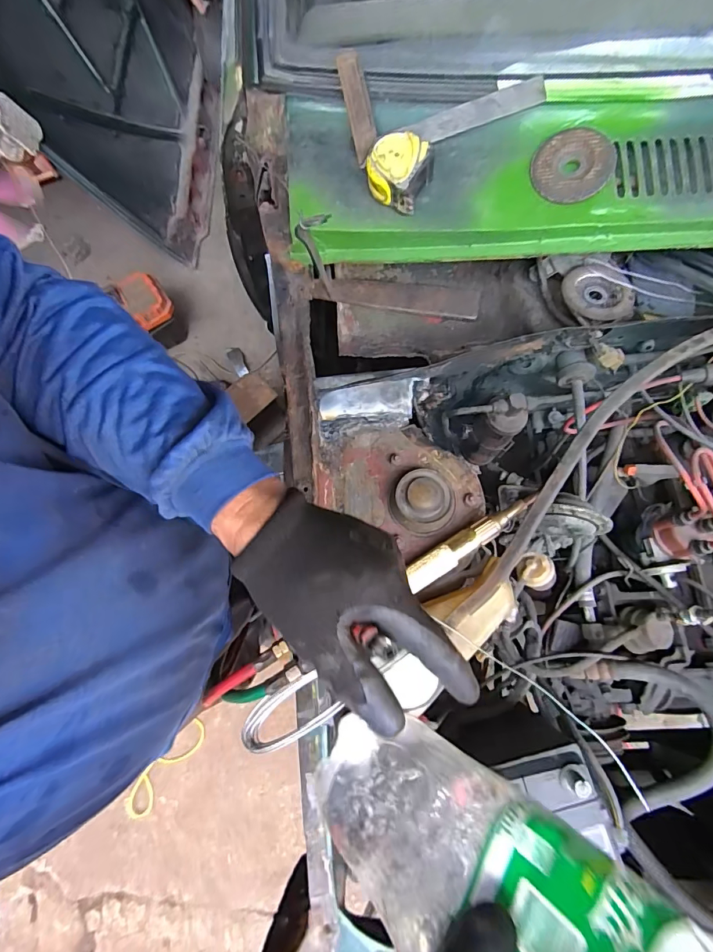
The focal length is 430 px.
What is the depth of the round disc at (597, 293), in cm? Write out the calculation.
Opposite edges: (561, 293), (634, 293)
Actual span ≈ 9.1 cm
Span in pixels = 634 - 561 = 73 px
Depth = focal length · actual span / span in pixels = 430 · 9.1 / 73 = 53.6 cm
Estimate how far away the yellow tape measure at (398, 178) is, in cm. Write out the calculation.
Opposite edges: (401, 131), (401, 214)
Actual span ≈ 9.1 cm
Span in pixels = 214 - 131 = 83 px
Depth = focal length · actual span / span in pixels = 430 · 9.1 / 83 = 47.1 cm
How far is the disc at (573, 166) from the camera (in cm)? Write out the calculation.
Opposite edges: (530, 166), (615, 166)
Actual span ≈ 9.2 cm
Span in pixels = 615 - 530 = 85 px
Depth = focal length · actual span / span in pixels = 430 · 9.2 / 85 = 46.5 cm
